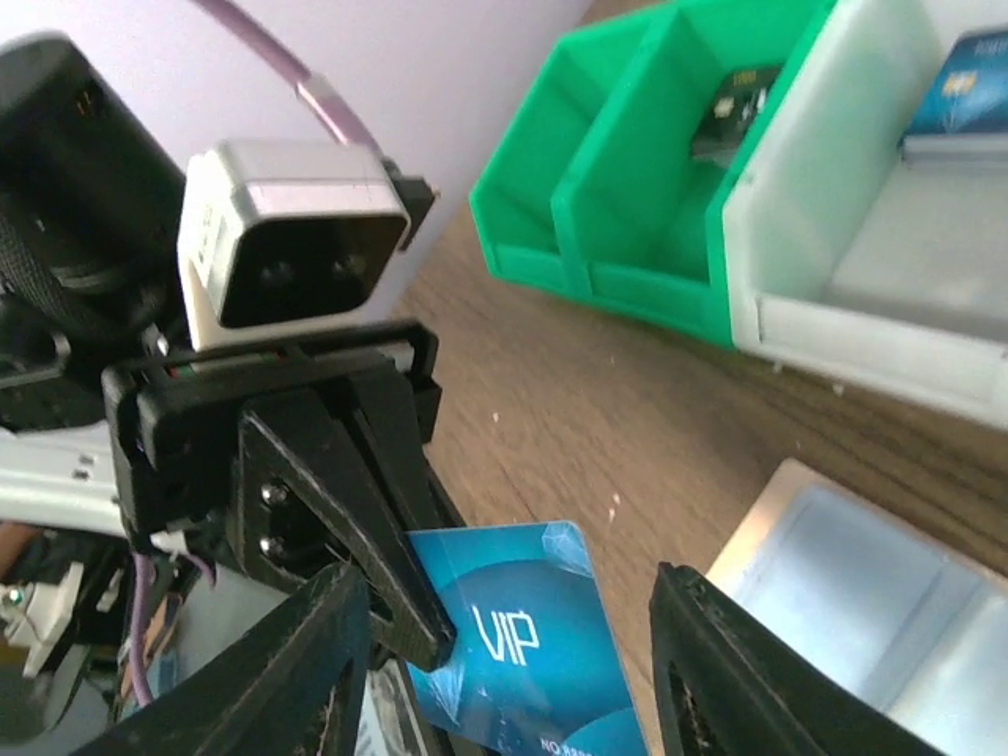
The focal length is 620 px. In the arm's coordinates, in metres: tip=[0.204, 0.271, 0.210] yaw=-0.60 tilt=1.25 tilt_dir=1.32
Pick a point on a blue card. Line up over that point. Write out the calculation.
Blue card: at (529, 684)
Where the gripper would land: (932, 740)
Offset right in the picture ≈ -0.034 m
Offset up in the picture ≈ -0.002 m
Picture right, in the arm's axes = (cos(yaw), sin(yaw)) = (cos(-0.60), sin(-0.60)) = (0.825, -0.565)
Picture up, in the arm's axes = (-sin(yaw), cos(yaw)) = (0.565, 0.825)
Move = offset right × picture right + offset up × picture up = -0.034 × (0.825, -0.565) + (-0.002) × (0.565, 0.825) = (-0.029, 0.018) m
New position = tip + move = (0.204, 0.271) + (-0.029, 0.018) = (0.175, 0.289) m
Length of the move = √((-0.029)² + 0.018²) = 0.034 m
Lined up before the move (within 0.02 m)? 0.034 ≥ 0.02, so no
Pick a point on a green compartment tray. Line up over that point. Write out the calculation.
Green compartment tray: at (596, 211)
Where the gripper would land: (932, 740)
Offset right in the picture ≈ -0.056 m
Offset up in the picture ≈ 0.269 m
Picture right, in the arm's axes = (cos(yaw), sin(yaw)) = (cos(-0.60), sin(-0.60)) = (0.825, -0.565)
Picture up, in the arm's axes = (-sin(yaw), cos(yaw)) = (0.565, 0.825)
Move = offset right × picture right + offset up × picture up = -0.056 × (0.825, -0.565) + 0.269 × (0.565, 0.825) = (0.106, 0.254) m
New position = tip + move = (0.204, 0.271) + (0.106, 0.254) = (0.310, 0.525) m
Length of the move = √(0.106² + 0.254²) = 0.275 m
Lined up before the move (within 0.02 m)? 0.275 ≥ 0.02, so no
